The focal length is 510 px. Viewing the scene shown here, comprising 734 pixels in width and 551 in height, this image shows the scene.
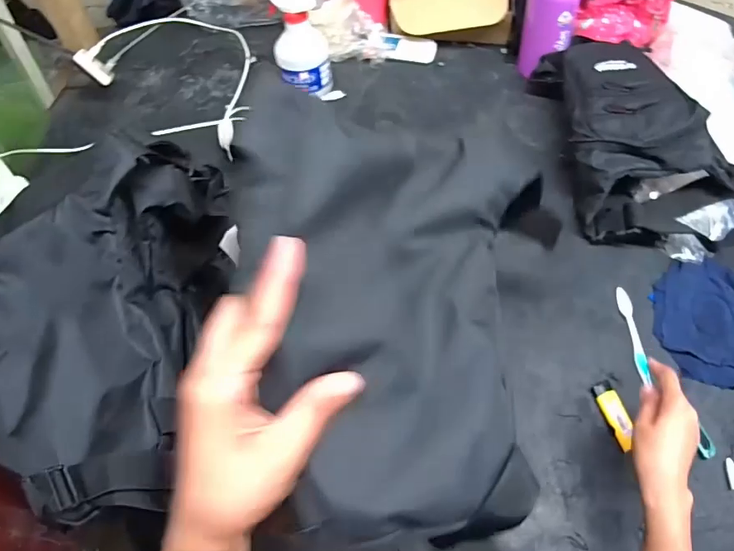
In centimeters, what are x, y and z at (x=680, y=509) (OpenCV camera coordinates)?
(26.9, 20.1, 34.2)

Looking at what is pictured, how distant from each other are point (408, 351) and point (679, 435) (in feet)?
0.95

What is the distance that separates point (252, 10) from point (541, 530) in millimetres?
931

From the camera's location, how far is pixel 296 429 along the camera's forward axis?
0.23 metres

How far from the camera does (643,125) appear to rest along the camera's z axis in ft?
1.80

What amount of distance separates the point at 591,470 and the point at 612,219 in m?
0.30

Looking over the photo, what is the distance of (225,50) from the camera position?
2.719 ft

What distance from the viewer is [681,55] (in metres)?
0.68

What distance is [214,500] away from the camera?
0.22 metres

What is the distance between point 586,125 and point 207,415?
57.6cm

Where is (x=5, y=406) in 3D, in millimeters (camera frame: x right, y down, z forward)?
(-289, 108, 324)

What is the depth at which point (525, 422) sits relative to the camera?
1.602 feet

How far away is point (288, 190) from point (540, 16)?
2.016 feet

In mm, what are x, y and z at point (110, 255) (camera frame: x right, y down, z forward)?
(-205, -15, 372)

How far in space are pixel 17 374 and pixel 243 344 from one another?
0.859 feet

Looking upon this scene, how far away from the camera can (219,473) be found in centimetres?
21.8

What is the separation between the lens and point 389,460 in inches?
9.76

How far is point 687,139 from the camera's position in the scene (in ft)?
1.74
